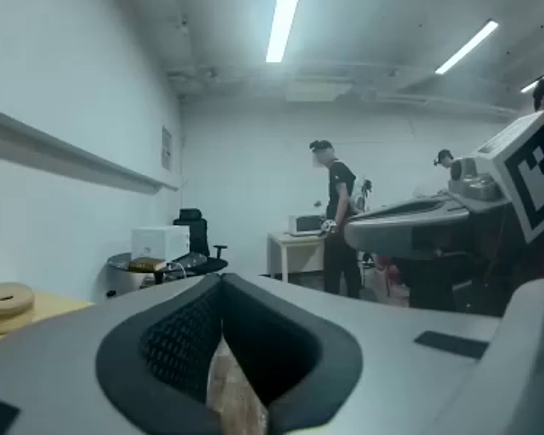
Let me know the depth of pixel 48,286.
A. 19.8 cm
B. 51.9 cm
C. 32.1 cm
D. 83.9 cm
D
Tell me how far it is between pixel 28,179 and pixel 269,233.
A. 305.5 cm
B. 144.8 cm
A
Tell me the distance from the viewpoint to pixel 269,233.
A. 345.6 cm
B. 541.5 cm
A
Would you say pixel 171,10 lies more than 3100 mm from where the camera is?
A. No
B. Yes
A
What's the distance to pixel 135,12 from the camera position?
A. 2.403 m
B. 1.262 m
B
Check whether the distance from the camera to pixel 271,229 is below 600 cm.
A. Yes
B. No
A
